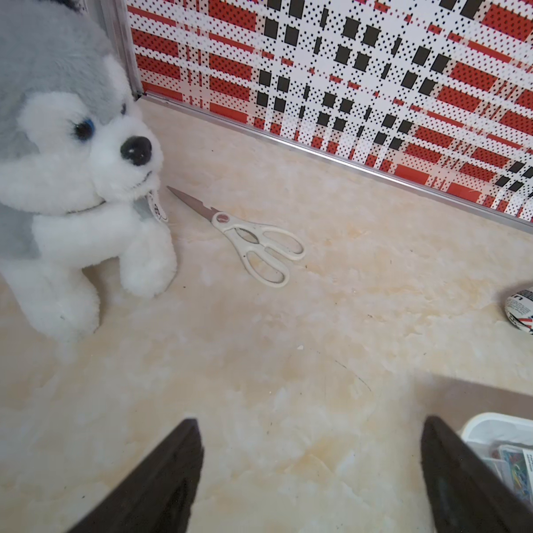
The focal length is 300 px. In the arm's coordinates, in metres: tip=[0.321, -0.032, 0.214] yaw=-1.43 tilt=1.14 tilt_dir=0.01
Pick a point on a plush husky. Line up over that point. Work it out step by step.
Plush husky: at (4, 76)
Going straight down, the gripper lands at: (244, 479)
Offset right in the image ≈ -0.152 m
Offset up in the image ≈ 0.135 m
Image right, in the arm's axes = (cos(yaw), sin(yaw)) = (cos(-1.43), sin(-1.43)) = (0.140, -0.990)
Image up, in the arm's axes = (-sin(yaw), cos(yaw)) = (0.990, 0.140)
Move = offset right * image right + offset up * image up = -0.152 * (0.140, -0.990) + 0.135 * (0.990, 0.140) = (0.112, 0.169) m
Goal = tip + move = (0.321, -0.032) + (0.112, 0.169) = (0.433, 0.137) m
Distance to move = sqrt(0.112^2 + 0.169^2) = 0.203 m
Lined up to begin with (within 0.02 m)? 0.203 >= 0.02, so no
